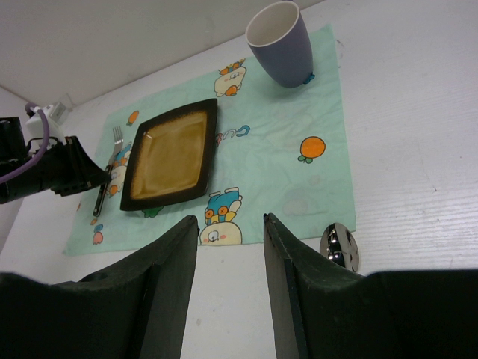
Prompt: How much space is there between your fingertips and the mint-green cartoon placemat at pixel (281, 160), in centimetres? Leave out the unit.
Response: 28.6

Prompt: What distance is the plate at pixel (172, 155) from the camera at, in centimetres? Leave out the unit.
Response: 54.1

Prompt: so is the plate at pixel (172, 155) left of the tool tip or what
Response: yes

